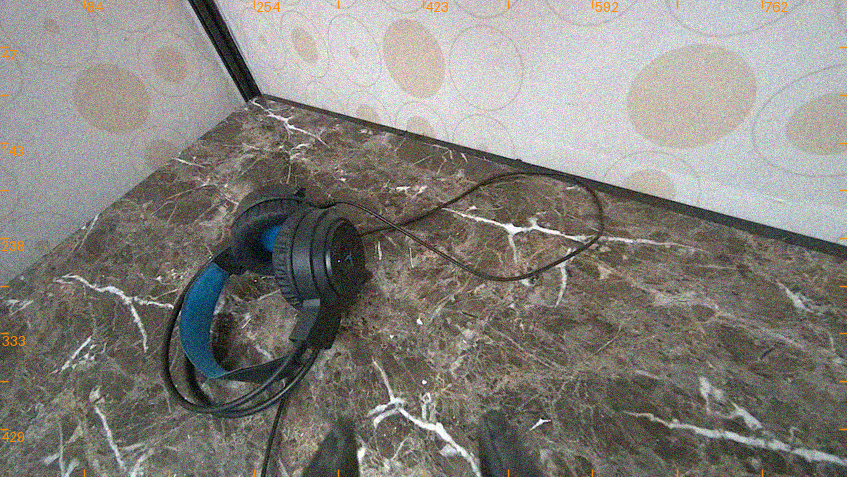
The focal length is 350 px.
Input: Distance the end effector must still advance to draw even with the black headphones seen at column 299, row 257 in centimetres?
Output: approx. 21.1 cm
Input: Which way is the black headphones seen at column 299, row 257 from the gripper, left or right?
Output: left
